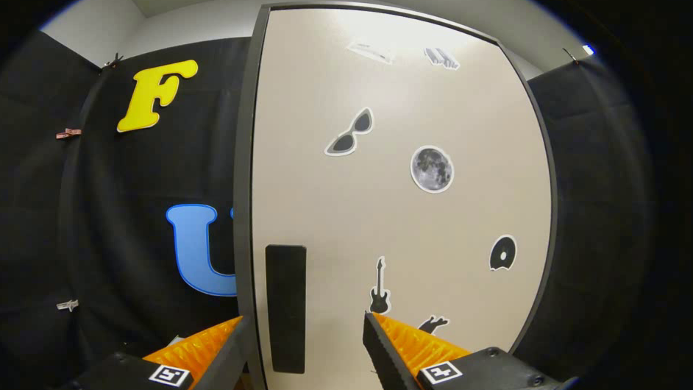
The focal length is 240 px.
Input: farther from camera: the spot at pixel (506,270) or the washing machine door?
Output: Not in frame
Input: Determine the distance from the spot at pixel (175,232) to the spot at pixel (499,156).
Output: Approx. 29.8 inches
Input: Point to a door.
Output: (398,236)
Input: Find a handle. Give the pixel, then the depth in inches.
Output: (285,308), 6.9 inches
